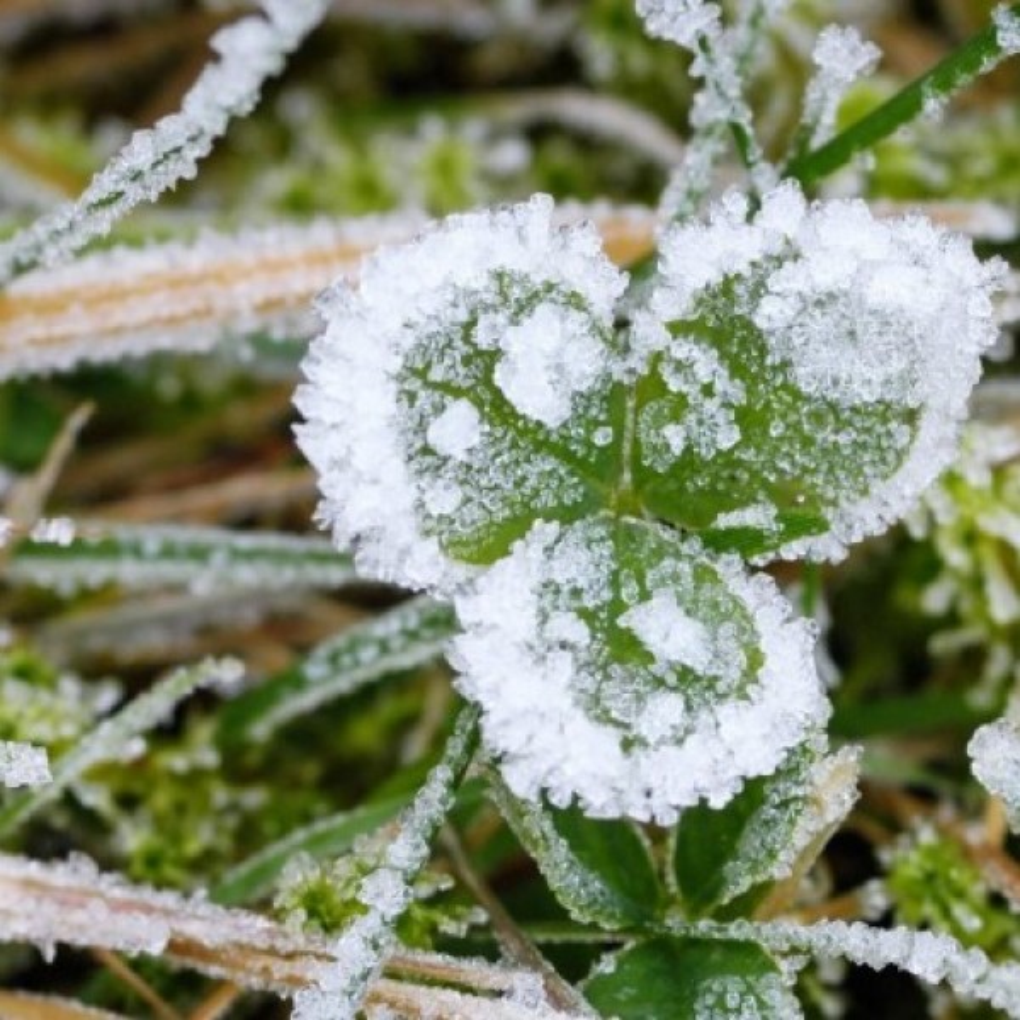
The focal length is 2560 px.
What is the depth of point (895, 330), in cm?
8.5
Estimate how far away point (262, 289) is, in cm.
10.9
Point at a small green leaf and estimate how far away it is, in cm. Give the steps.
Position in the image: (631, 670)
Edges: (464, 629), (825, 711)
Apparent span = √((825 − 464)² + (711 − 629)²) = 370 px
Real span ≈ 1.2 cm
Depth = focal length × real span ÷ apparent span = 2560 × 1.2 ÷ 370 = 8.3 cm
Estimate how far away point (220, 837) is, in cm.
11.0
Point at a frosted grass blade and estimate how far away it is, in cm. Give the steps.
Position in the image: (179, 560)
Edges: (9, 560), (352, 566)
Apparent span = √((352 − 9)² + (566 − 560)²) = 343 px
Real span ≈ 1.5 cm
Depth = focal length × real span ÷ apparent span = 2560 × 1.5 ÷ 343 = 11.2 cm
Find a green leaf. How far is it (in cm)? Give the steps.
Position in the image: (803, 371)
Edges: (667, 517), (935, 228)
Apparent span = √((935 − 667)² + (517 − 228)²) = 394 px
Real span ≈ 1.3 cm
Depth = focal length × real span ÷ apparent span = 2560 × 1.3 ÷ 394 = 8.4 cm
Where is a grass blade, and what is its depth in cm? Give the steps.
Position in the image: (342, 668)
Edges: (220, 730), (453, 611)
Apparent span = √((453 − 220)² + (730 − 611)²) = 262 px
Real span ≈ 1.1 cm
Depth = focal length × real span ÷ apparent span = 2560 × 1.1 ÷ 262 = 10.7 cm
